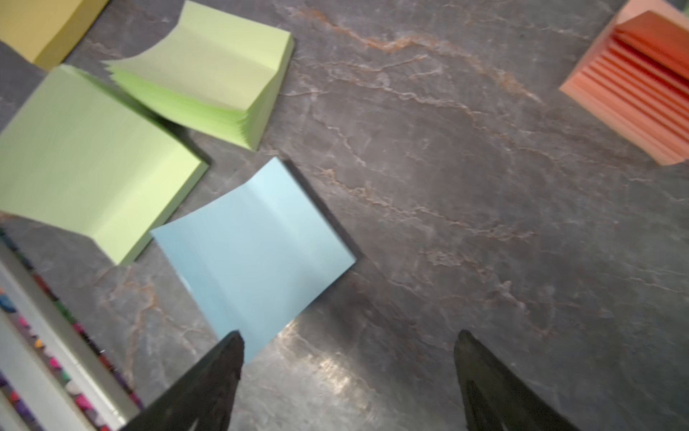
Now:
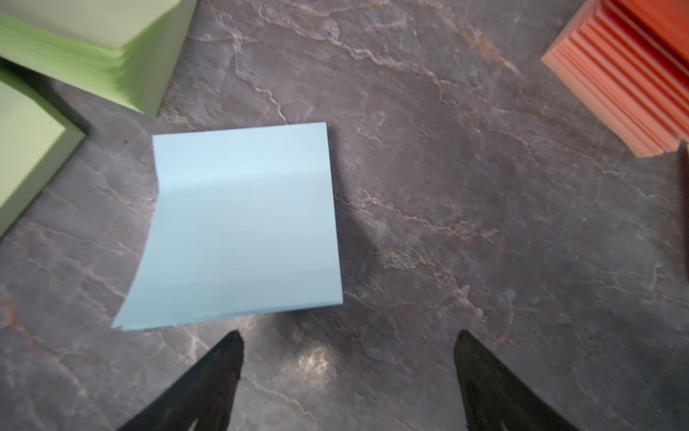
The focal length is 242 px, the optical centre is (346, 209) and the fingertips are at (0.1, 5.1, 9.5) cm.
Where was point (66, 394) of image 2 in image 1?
[186, 362]
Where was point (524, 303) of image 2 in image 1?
[564, 298]
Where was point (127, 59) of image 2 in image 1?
[249, 113]
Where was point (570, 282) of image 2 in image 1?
[608, 279]
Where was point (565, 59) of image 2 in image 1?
[580, 88]
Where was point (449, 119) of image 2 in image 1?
[482, 141]
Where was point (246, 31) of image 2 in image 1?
[320, 86]
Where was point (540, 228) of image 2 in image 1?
[573, 230]
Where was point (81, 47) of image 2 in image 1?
[222, 108]
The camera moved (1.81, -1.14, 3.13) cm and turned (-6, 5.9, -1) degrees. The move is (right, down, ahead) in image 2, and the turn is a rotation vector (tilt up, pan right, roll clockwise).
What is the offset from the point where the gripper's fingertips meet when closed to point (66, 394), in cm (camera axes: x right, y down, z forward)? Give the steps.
Same point in image 1: (186, 362)
Lens distortion: small
Corrected for the turn = (186, 362) rotated by (6, -5.9, 1) degrees = (156, 335)
Shift in x = 156 - 66 = 90 px
Pixels from centre = 156 - 346 = -190 px
Depth = (focal length · move right - pixels from centre · move ahead) / shift = (242 · 1.81 - (-190) · 3.13) / 90 = (438.02 - (-594.7)) / 90 = 1032.72 / 90 = 11.5 cm
Right of the camera ≈ -13.3 cm
Down from the camera ≈ 8.3 cm
From the fingertips = (right, down, depth) - fingertips = (-13.3, 8.3, 11.5) - (0.1, 5.1, 9.5) = (-13.4, 3.2, 2.0) cm
Would closing now pinch that exact spot? no
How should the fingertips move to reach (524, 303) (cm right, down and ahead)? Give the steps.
Same point in image 1: (564, 298)
Lens distortion: small
Corrected for the turn = (564, 298) rotated by (6, -5.9, 1) degrees = (516, 268)
Shift in y = 268 - 303 = -35 px
Pixels from centre = 268 - 209 = 59 px
Depth = (focal length · move down - pixels from centre · move ahead) / shift = (242 · (-1.14) - 59 · 3.13) / (-35) = (-275.88 - 184.67) / (-35) = -460.55 / (-35) = 13.2 cm
Right of the camera ≈ 9.7 cm
Down from the camera ≈ 4.8 cm
From the fingertips = (right, down, depth) - fingertips = (9.7, 4.8, 13.2) - (0.1, 5.1, 9.5) = (9.6, -0.3, 3.7) cm
Would closing now pinch that exact spot? no
